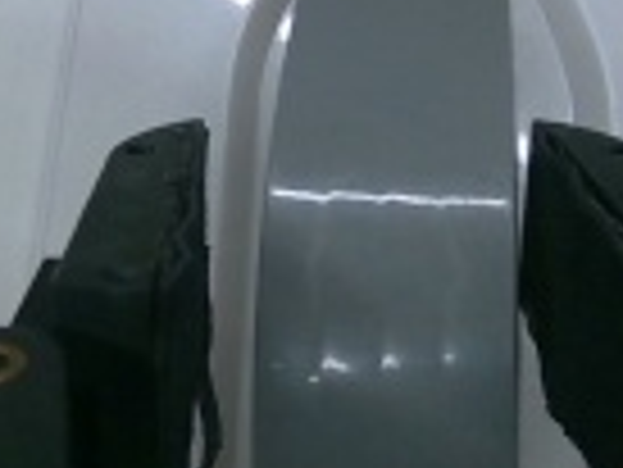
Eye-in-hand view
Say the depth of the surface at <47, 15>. approx. 14.7 centimetres
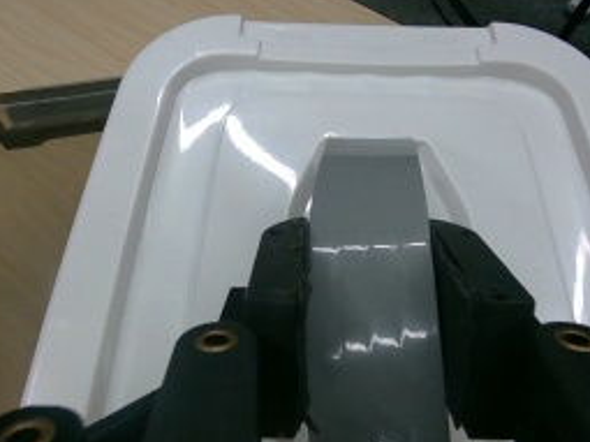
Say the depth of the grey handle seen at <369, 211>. approx. 10.5 centimetres
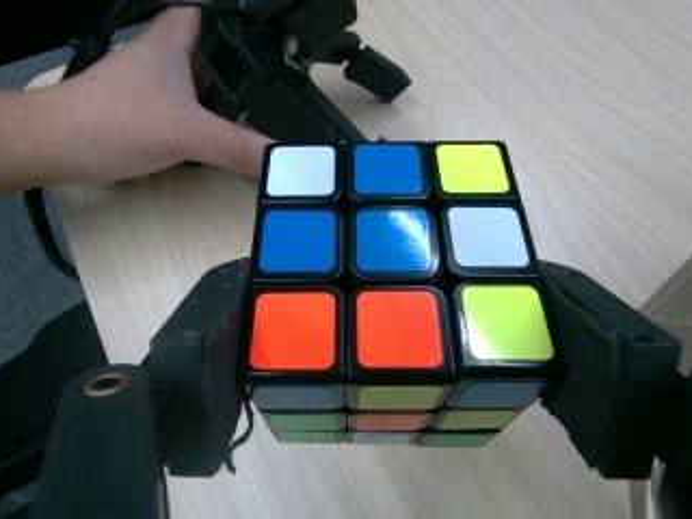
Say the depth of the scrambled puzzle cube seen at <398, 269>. approx. 8.9 centimetres
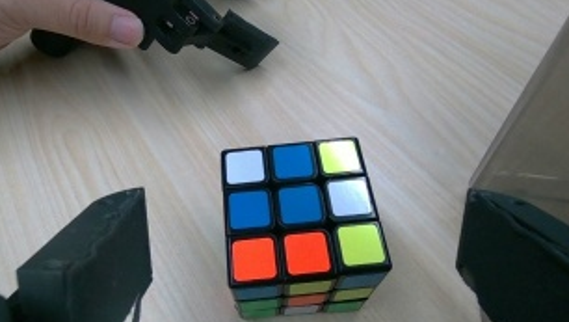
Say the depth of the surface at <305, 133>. approx. 23.8 centimetres
